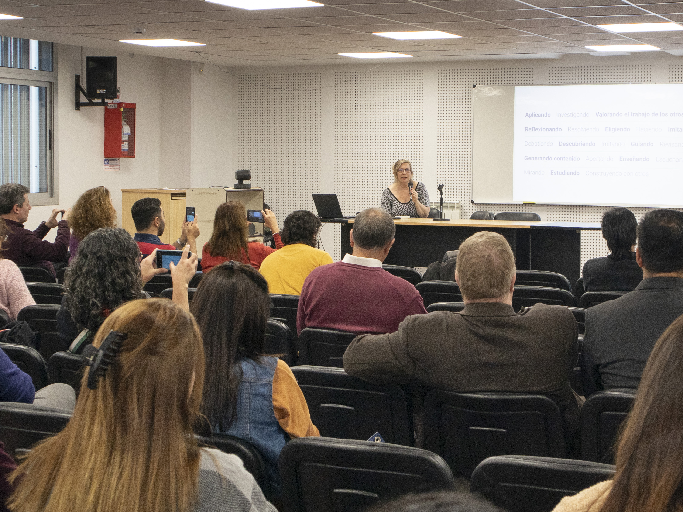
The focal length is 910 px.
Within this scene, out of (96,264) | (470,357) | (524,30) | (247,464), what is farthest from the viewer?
(524,30)

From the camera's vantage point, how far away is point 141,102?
11.8 meters

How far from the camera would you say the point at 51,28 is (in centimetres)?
851

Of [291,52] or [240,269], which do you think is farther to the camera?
[291,52]

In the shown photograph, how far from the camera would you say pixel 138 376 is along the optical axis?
1468mm

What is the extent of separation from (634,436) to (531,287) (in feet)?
12.2

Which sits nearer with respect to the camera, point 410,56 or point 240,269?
point 240,269

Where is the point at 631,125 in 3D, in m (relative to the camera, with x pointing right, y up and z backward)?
(3.38, 1.53, -10.42)

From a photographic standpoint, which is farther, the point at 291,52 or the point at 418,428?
the point at 291,52

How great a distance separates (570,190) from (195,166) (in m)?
4.88

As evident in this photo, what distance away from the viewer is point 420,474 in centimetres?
201

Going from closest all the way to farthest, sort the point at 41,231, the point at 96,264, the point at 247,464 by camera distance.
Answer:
1. the point at 247,464
2. the point at 96,264
3. the point at 41,231

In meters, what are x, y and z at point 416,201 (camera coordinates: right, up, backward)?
(0.83, 0.59, -9.87)

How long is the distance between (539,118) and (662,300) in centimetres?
827

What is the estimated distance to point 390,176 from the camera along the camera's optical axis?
38.8 ft

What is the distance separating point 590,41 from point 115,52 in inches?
225

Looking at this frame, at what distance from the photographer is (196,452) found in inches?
60.9

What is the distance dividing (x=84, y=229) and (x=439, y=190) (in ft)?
19.5

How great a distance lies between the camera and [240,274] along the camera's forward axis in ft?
8.13

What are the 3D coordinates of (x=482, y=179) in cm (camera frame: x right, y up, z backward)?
(177, 96, -1128)

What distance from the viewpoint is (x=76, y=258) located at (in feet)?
11.3

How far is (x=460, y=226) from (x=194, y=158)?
14.6 feet

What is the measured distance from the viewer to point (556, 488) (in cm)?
193
